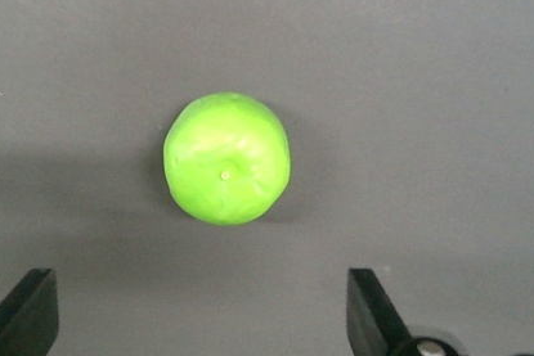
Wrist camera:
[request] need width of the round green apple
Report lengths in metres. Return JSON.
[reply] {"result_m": 0.070}
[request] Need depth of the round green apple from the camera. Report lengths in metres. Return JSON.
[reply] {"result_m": 0.263}
